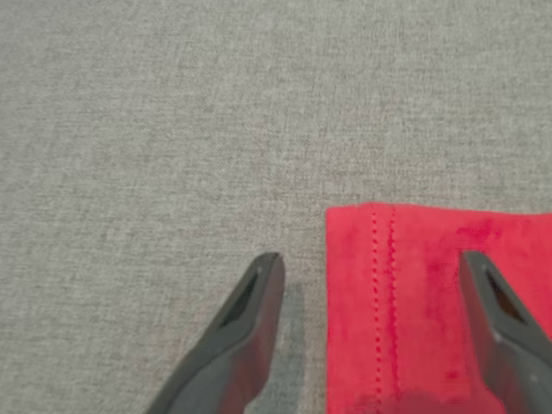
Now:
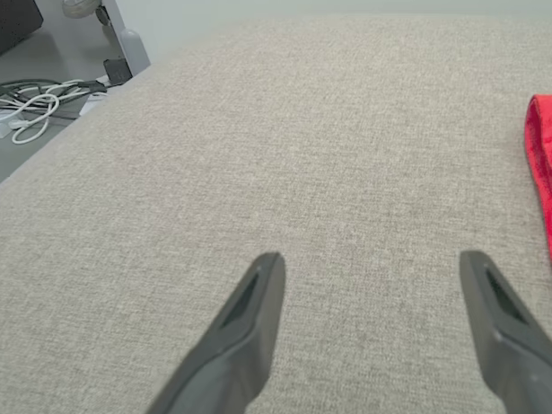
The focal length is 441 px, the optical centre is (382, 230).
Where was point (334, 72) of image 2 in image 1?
[131, 122]
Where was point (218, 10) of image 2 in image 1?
out of view
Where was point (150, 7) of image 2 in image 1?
out of view
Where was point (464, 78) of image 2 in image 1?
[414, 137]
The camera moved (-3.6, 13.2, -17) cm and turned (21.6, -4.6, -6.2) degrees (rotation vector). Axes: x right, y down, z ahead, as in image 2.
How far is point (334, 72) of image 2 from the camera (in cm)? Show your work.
Match in image 1: (131, 122)
Lens distortion: small
With the camera's turn undone = (131, 122) rotated by (-21.6, 4.6, 6.2) degrees = (186, 268)
Parallax in y = 268 - 72 = 196 px
Pixels from centre = 268 - 230 = 38 px
Depth = (focal length * move down - pixels from centre * move ahead) / parallax = (441 * 13.2 - 38 * (-17)) / 196 = (5821.2 - (-646)) / 196 = 6467.2 / 196 = 33.0 cm
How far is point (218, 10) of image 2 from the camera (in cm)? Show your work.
Match in image 1: out of view, so can't triangulate
Depth by eye: about 76.7 cm
